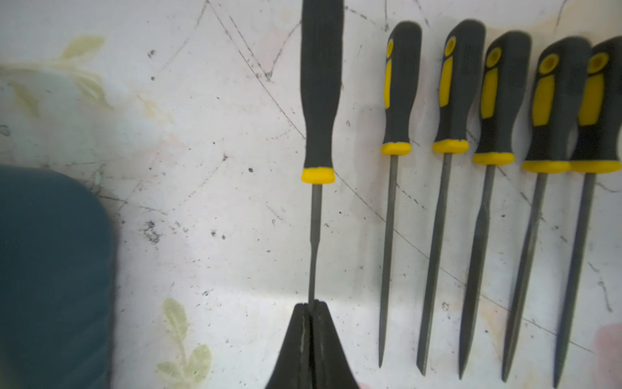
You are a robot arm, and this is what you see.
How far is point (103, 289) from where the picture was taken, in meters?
about 0.122 m
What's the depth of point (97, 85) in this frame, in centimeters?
about 13.3 cm
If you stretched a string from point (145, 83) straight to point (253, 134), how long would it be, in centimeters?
about 7.2 cm
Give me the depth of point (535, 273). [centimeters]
about 12.5 cm
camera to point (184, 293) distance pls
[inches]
about 5.3 in
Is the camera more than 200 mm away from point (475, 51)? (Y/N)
N
